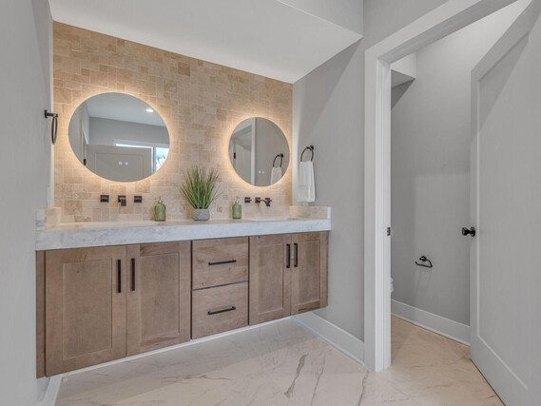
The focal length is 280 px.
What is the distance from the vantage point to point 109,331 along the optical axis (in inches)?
60.9

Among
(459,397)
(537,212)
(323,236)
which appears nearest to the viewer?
(537,212)

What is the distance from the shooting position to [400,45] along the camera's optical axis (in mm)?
1705

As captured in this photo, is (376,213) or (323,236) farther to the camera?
(323,236)

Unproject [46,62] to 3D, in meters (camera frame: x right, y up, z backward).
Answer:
(-1.28, 0.80, -1.64)

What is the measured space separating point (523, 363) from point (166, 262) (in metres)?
1.91

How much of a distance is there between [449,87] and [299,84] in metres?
1.29

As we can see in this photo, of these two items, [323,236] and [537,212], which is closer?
[537,212]

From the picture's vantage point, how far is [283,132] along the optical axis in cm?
282

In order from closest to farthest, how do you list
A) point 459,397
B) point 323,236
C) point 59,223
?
point 459,397 → point 59,223 → point 323,236

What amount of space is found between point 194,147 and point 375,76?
1.48 meters

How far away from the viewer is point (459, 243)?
7.43 ft

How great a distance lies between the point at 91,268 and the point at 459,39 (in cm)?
309

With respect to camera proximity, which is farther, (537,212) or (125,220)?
(125,220)

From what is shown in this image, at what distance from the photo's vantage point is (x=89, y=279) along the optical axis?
1.50 m

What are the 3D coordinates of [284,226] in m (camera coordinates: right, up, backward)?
(0.11, -0.18, -2.12)

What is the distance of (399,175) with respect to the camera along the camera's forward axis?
2.76m

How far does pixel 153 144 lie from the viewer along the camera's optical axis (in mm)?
2238

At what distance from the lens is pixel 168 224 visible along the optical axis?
1815 mm

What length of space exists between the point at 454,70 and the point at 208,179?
223 cm

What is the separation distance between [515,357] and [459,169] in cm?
137

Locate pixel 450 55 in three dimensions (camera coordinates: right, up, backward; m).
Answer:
(1.50, 1.23, -2.35)

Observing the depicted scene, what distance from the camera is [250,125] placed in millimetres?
2661
